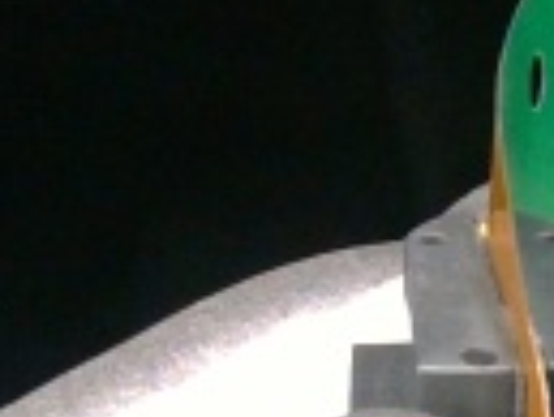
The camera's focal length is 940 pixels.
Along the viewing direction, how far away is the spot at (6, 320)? 130.8 cm.
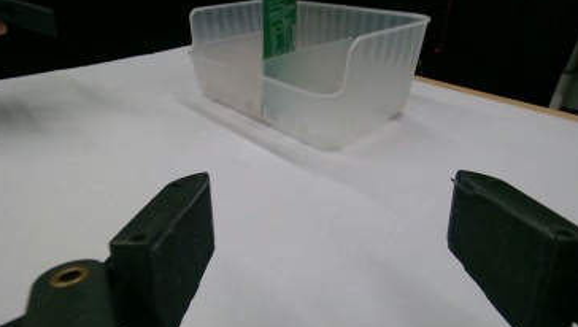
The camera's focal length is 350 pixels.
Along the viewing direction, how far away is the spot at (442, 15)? 188.5 cm.
